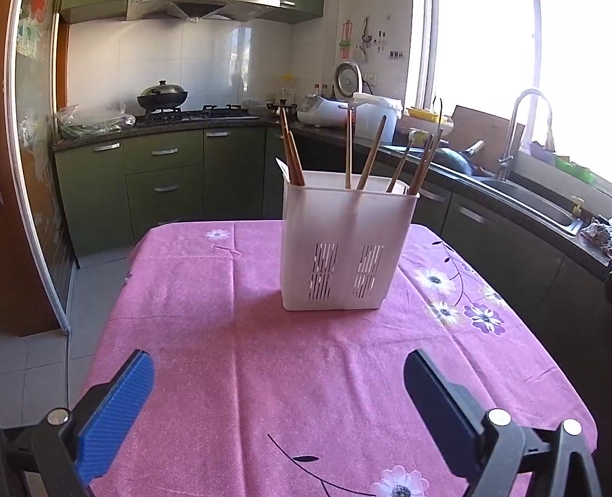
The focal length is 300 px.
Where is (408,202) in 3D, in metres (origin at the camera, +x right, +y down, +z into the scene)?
(0.110, -0.050, 0.310)

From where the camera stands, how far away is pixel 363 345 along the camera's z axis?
1.072ft

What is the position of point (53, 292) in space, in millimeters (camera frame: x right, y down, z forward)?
(-1069, 169, 949)

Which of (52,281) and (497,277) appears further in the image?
(52,281)

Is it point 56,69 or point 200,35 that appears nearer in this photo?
point 56,69

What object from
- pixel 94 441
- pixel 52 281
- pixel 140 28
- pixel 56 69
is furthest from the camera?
pixel 140 28

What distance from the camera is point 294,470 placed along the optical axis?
0.630ft

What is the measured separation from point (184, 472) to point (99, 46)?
7.647ft

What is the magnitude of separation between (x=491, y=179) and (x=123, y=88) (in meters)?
2.197

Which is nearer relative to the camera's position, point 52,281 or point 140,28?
point 52,281

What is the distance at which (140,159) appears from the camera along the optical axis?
4.776 ft

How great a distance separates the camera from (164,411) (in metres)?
0.219

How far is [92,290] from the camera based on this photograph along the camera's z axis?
1.356 m

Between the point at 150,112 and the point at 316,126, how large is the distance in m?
1.044

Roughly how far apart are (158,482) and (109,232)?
5.775 feet

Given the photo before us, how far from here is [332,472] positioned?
0.633ft

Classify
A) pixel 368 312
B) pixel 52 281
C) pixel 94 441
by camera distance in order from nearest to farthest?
pixel 94 441 → pixel 368 312 → pixel 52 281

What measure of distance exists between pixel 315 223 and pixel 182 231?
31.8 cm

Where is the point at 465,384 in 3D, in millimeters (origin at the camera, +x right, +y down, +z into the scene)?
(183, 147, 281)

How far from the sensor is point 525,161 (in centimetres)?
105.4

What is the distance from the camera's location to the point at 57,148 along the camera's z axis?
3.722 feet

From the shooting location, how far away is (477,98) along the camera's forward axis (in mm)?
1299

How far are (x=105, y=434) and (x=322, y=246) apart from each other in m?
0.277
